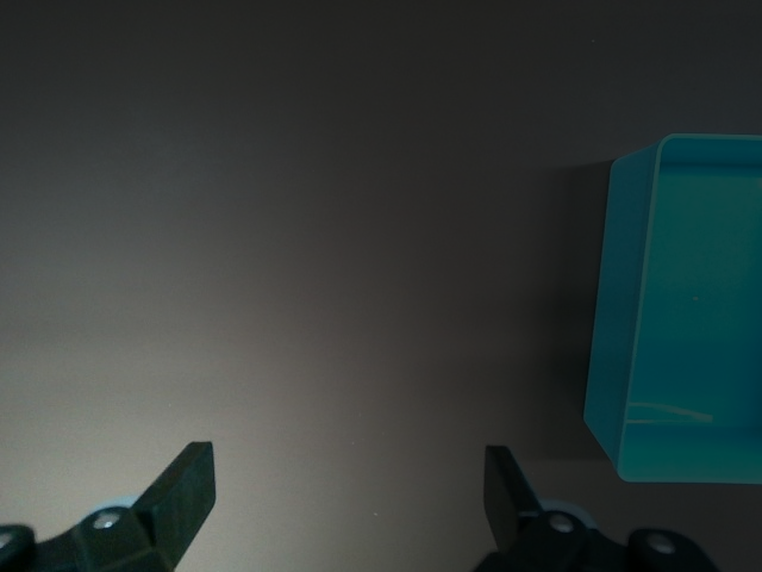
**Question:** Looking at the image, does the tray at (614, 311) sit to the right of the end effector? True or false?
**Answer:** True.

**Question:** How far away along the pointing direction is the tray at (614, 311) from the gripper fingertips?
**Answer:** Approximately 30.1 centimeters.

